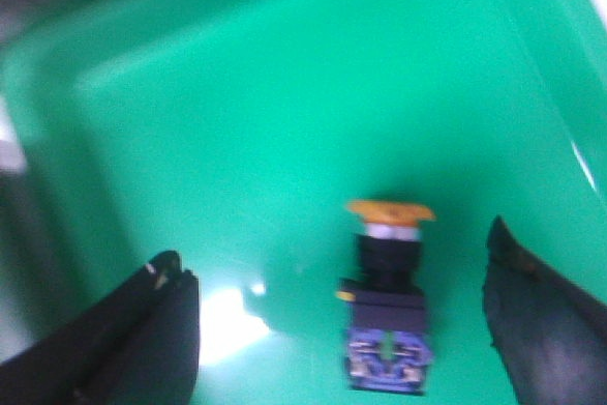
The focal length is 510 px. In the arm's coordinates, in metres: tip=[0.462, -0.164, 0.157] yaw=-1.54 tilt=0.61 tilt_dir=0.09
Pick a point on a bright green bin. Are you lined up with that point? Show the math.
Bright green bin: pixel (421, 55)
Where the gripper would land, going straight down: (348, 278)
Offset right in the image ≈ 0.039 m
Offset up in the image ≈ 0.110 m
Image right, in the arm's axes = (cos(yaw), sin(yaw)) = (cos(-1.54), sin(-1.54)) = (0.031, -1.000)
Image up, in the arm's axes = (-sin(yaw), cos(yaw)) = (1.000, 0.031)
Move = offset right × image right + offset up × image up = 0.039 × (0.031, -1.000) + 0.110 × (1.000, 0.031) = (0.111, -0.036) m
Target = tip + move = (0.462, -0.164) + (0.111, -0.036) = (0.573, -0.200) m
Distance to move = √(0.111² + (-0.036)²) = 0.117 m
Lined up (within 0.02 m)? 0.117 ≥ 0.02, so no
